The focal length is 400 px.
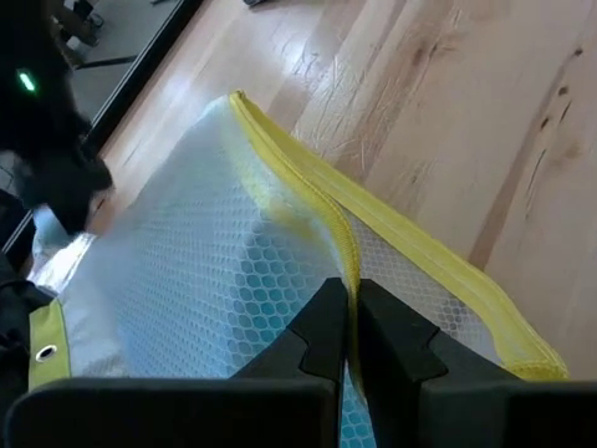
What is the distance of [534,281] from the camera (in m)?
0.171

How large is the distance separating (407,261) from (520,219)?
5.7 centimetres

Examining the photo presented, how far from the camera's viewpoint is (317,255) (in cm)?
12.8

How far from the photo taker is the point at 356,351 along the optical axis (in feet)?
0.310

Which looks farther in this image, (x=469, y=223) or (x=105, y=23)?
(x=105, y=23)

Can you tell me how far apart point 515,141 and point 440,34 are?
115 mm

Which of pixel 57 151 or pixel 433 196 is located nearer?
pixel 433 196

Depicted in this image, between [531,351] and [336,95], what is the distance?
0.226 m

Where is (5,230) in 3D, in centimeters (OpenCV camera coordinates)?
(-201.9, 4.7, 283.8)

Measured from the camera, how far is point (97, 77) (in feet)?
11.324

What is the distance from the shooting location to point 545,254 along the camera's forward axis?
17.4cm

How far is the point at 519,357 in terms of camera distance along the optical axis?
6.18 inches

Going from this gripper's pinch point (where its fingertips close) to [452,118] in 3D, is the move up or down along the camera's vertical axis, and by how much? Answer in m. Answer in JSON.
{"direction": "up", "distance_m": 0.083}

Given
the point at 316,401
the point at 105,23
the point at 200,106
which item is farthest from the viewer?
the point at 105,23

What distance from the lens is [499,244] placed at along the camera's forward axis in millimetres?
187

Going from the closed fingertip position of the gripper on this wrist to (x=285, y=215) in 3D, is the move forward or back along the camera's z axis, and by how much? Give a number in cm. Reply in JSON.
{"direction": "forward", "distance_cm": 3.0}

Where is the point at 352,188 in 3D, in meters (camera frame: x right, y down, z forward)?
(0.031, -0.020, 0.231)

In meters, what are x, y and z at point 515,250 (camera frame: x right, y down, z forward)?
(0.101, 0.012, 0.182)

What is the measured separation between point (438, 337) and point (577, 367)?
0.389 feet

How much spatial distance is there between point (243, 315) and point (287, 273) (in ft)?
0.081

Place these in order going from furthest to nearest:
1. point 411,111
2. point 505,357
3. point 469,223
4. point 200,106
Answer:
point 200,106, point 411,111, point 469,223, point 505,357

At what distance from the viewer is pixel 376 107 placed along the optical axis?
0.279 meters

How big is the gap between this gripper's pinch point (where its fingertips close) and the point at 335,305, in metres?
0.025

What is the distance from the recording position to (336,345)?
6.8 centimetres

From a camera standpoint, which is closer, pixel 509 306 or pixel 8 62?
pixel 509 306

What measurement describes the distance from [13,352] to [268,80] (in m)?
0.298

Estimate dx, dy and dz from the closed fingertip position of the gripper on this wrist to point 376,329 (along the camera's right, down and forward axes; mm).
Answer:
(1, 1, -30)
